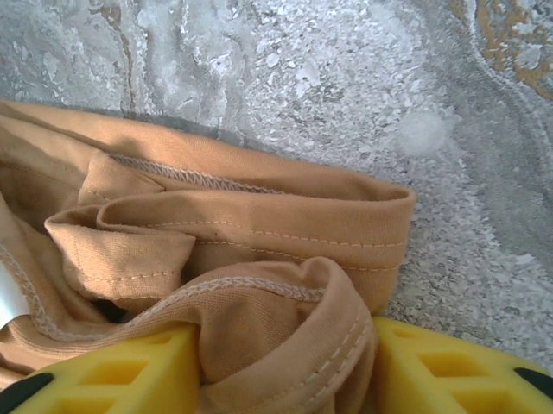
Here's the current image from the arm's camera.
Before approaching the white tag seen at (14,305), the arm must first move 7 cm to the left and 1 cm up.
